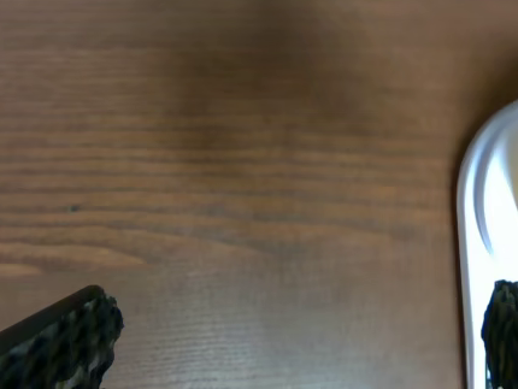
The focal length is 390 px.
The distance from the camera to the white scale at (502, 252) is 23.4 cm.
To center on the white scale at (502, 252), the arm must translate right.
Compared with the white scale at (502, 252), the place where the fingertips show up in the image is lower.
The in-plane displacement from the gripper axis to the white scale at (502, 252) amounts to 12.0 cm right and 7.4 cm down.
